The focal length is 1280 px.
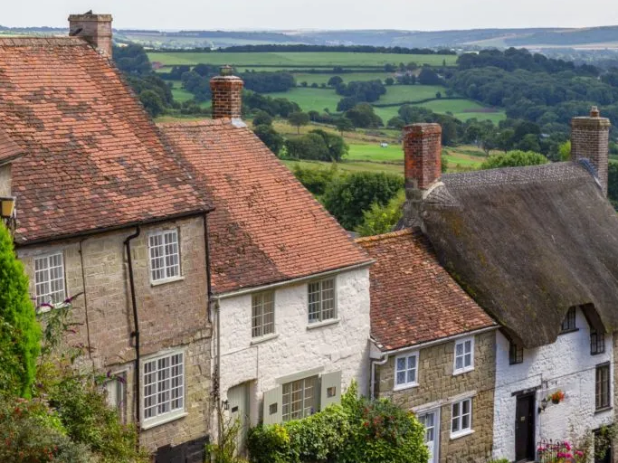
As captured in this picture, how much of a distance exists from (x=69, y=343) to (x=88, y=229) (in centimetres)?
218

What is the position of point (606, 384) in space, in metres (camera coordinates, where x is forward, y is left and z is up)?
(37.47, -8.69, -4.48)

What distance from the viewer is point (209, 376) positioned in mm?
27530

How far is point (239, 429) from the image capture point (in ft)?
93.0

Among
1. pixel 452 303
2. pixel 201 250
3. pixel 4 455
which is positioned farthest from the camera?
pixel 452 303

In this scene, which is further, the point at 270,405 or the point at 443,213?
the point at 443,213

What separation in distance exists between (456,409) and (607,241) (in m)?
8.94

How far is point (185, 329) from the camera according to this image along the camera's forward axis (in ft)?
87.5

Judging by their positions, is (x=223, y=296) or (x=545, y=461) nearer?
(x=223, y=296)

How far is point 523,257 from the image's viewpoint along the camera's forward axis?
35499mm

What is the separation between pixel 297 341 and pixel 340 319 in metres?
1.48

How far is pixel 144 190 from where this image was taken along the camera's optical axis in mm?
25888

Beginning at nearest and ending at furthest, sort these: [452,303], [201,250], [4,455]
[4,455]
[201,250]
[452,303]

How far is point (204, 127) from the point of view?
31854mm

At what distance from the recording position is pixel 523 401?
114ft

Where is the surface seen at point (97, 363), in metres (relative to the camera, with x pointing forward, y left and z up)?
(24.65, 4.09, -2.54)

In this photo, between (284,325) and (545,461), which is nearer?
(284,325)

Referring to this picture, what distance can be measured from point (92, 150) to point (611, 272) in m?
17.8

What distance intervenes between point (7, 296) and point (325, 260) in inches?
419

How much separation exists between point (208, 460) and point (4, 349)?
7.91 m

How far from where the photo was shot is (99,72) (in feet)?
92.7

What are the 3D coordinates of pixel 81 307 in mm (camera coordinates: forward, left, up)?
(24210, 4312, -1452)

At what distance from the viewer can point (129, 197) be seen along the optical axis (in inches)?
1000
